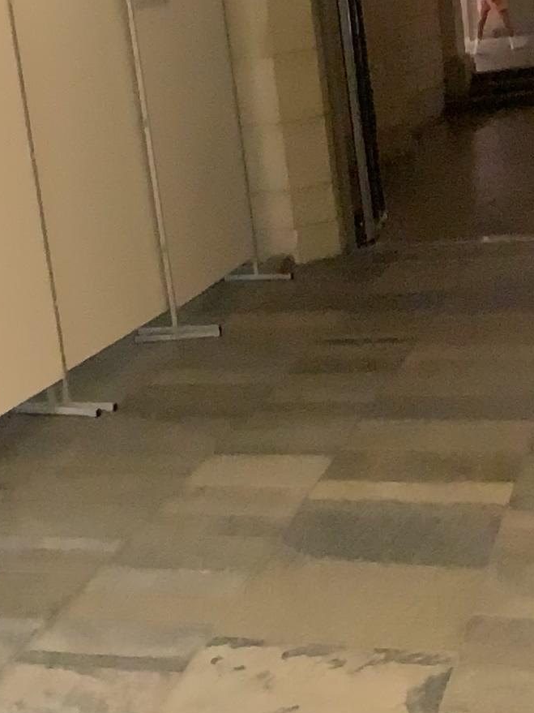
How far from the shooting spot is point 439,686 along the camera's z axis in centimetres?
286

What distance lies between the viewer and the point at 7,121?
4743 millimetres

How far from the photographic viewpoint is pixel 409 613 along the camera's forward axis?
3202 mm

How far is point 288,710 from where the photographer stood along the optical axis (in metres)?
2.83

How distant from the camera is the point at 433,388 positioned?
480 cm

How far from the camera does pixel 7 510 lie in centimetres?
417

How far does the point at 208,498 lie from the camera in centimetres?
407

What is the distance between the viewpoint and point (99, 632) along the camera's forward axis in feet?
10.7

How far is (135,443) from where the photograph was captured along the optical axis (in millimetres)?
4641
